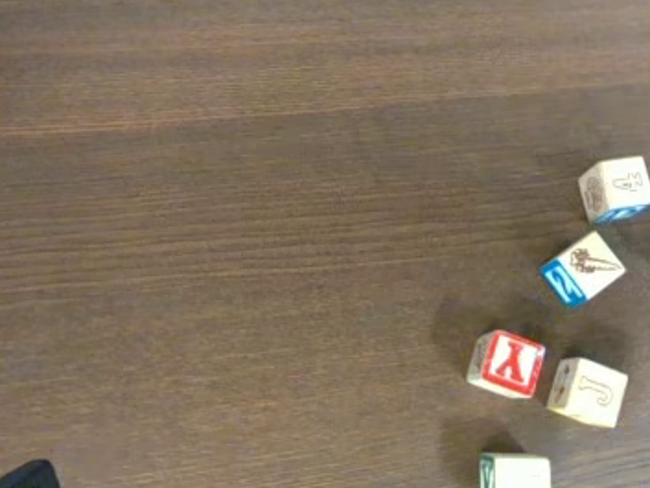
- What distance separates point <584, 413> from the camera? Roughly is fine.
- about 0.32 meters
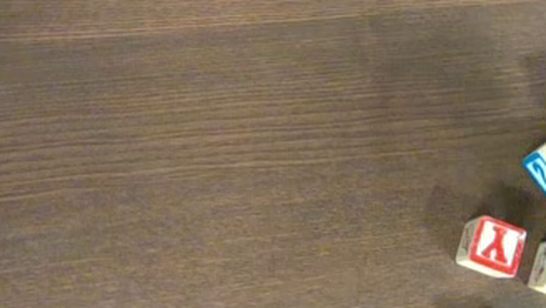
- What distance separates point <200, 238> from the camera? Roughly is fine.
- about 0.36 meters
